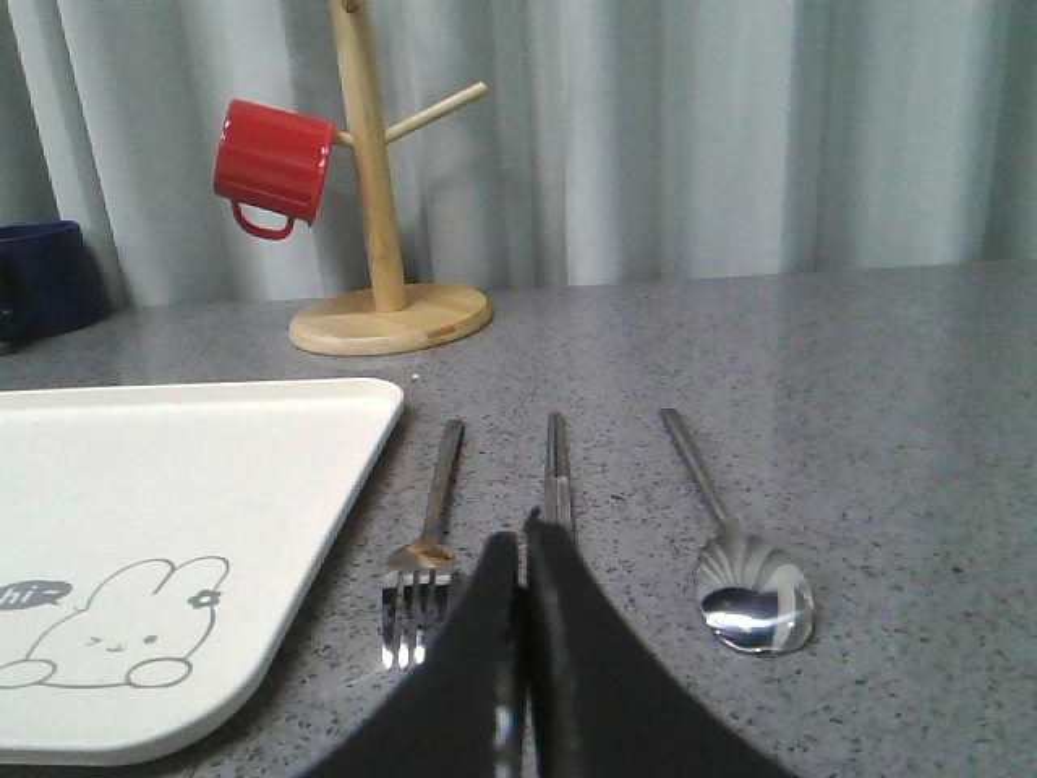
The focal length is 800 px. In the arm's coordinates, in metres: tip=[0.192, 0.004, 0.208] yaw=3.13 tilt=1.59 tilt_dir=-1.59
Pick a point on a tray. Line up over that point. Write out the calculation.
Tray: at (195, 472)
Spot straight below the gripper: below the image
Offset right in the image: about -0.167 m
Offset up in the image: about 0.249 m
Image right, in the arm's axes = (cos(yaw), sin(yaw)) = (cos(3.13), sin(3.13)) = (-1.000, 0.012)
Image up, in the arm's axes = (-sin(yaw), cos(yaw)) = (-0.012, -1.000)
Move = offset right * image right + offset up * image up = -0.167 * (-1.000, 0.012) + 0.249 * (-0.012, -1.000) = (0.164, -0.251) m
Target = tip + move = (0.192, 0.004) + (0.164, -0.251) = (0.356, -0.247) m
Distance to move = sqrt(0.164^2 + (-0.251)^2) = 0.300 m
Lined up already (within 0.02 m)? 0.300 >= 0.02, so no
